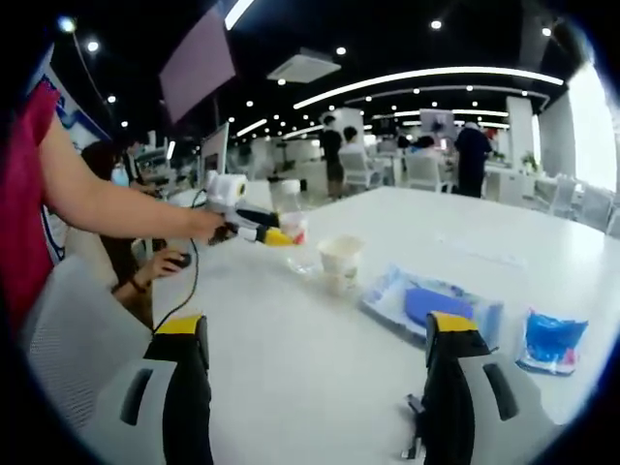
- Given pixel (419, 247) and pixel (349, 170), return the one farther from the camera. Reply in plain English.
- Between pixel (419, 247) and pixel (349, 170), the one lying at greater depth is pixel (349, 170).
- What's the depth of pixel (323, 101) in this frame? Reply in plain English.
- The camera's distance to pixel (323, 101) comes out to 4557 millimetres.
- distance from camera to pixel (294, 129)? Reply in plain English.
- Measured from the camera, pixel (294, 129) is 4731 millimetres away.
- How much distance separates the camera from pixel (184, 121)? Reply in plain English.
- Pixel (184, 121) sits 710 millimetres from the camera.
